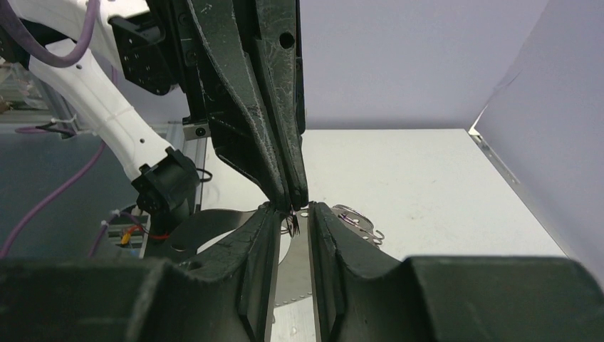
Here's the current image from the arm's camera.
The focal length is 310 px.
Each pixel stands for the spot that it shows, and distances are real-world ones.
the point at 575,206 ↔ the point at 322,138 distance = 552 mm
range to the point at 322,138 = 773 mm
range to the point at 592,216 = 593 mm
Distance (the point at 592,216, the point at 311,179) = 553 mm
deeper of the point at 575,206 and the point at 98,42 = The point at 575,206
